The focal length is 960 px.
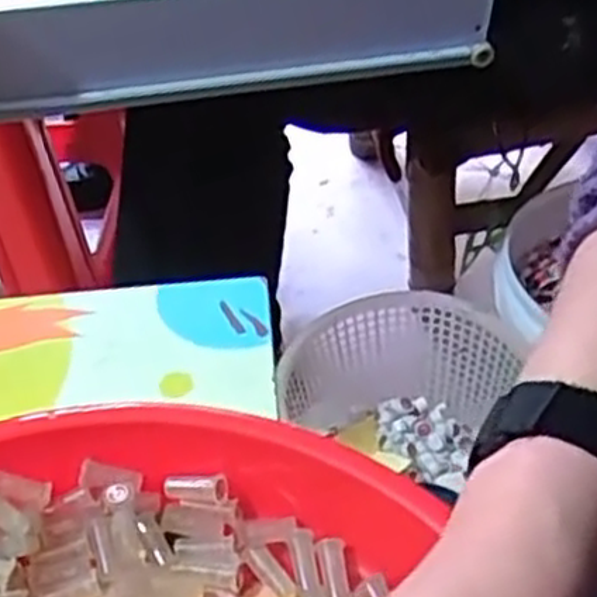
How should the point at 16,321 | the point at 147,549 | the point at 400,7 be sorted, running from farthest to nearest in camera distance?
the point at 400,7 > the point at 16,321 > the point at 147,549

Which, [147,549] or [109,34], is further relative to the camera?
[109,34]

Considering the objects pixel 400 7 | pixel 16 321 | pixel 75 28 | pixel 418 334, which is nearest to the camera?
pixel 16 321

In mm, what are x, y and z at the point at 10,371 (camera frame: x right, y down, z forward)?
(-141, 35, 463)

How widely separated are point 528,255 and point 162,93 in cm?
43.2

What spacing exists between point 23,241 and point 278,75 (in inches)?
15.89

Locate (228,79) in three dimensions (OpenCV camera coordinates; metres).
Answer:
(-0.052, -0.161, 0.699)

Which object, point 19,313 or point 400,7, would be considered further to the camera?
point 400,7

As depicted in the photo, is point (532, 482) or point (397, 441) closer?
point (532, 482)

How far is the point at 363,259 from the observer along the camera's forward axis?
1273 mm

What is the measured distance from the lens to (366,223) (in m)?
1.31

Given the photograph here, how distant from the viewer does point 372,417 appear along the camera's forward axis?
3.182 ft

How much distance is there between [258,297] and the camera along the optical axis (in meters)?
0.48

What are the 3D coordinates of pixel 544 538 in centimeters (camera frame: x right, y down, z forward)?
(6.3, 6.2, 25.4)

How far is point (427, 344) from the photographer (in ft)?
3.10

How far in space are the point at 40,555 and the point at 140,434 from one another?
0.195 ft

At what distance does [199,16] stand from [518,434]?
1.507 ft

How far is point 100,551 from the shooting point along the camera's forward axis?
1.208 feet

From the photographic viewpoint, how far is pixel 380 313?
925mm

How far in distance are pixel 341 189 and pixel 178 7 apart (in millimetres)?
696

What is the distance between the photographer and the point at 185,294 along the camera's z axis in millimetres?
486

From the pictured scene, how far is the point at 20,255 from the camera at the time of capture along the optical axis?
100.3 cm

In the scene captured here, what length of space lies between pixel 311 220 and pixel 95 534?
0.94m
